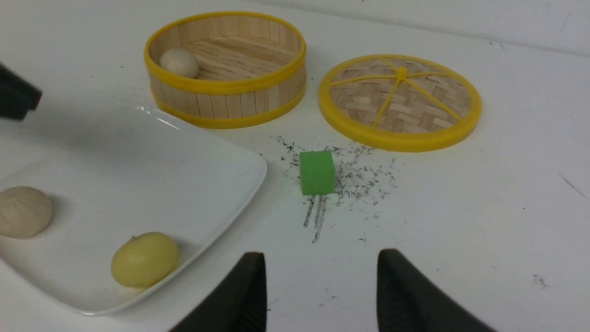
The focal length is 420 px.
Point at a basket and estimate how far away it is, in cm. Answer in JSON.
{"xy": [246, 46], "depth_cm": 65.0}
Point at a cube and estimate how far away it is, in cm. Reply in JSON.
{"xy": [316, 163], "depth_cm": 44.4}
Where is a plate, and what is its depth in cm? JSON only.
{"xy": [146, 176], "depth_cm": 46.6}
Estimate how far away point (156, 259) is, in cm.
34.4
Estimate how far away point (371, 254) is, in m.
0.399
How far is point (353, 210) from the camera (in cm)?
44.1
